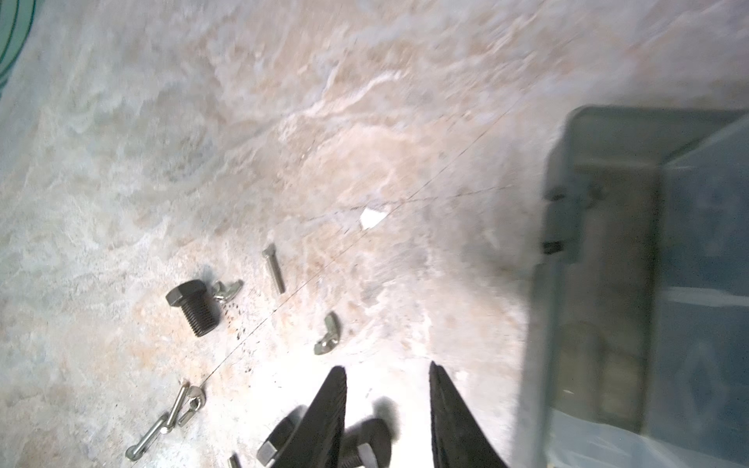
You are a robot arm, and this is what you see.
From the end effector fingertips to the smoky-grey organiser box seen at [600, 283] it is 14.9 cm.
